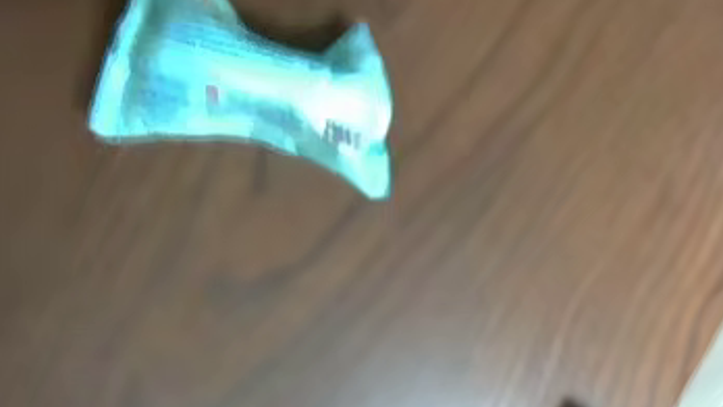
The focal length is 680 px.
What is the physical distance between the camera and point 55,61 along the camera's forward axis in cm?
31.8

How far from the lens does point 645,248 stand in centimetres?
37.8

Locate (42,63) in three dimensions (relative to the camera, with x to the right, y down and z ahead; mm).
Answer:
(-134, -59, 317)

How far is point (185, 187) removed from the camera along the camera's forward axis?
1.072 ft

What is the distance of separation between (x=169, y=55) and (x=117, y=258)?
0.10 meters

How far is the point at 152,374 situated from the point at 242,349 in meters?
0.04

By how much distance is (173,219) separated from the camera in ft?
1.07

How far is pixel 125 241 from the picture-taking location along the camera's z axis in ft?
1.05

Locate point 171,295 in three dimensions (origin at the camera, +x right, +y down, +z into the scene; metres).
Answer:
(-0.086, 0.043, 0.324)

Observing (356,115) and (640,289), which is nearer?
(356,115)

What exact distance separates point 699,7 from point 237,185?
0.29 m

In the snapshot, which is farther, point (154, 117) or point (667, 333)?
point (667, 333)

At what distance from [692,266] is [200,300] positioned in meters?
0.28

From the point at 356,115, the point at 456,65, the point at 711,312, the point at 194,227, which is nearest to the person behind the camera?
the point at 356,115

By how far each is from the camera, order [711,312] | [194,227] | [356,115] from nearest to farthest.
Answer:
[356,115], [194,227], [711,312]

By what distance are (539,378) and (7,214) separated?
0.27 m

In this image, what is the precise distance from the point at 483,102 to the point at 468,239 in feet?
0.24

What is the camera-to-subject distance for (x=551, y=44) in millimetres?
368

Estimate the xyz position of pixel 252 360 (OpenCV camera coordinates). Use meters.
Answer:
(-0.051, 0.076, 0.330)

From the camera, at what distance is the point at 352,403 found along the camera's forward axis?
33.9 centimetres

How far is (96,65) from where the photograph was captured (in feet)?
1.05

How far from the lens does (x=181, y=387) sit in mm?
323

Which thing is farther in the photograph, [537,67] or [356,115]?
[537,67]
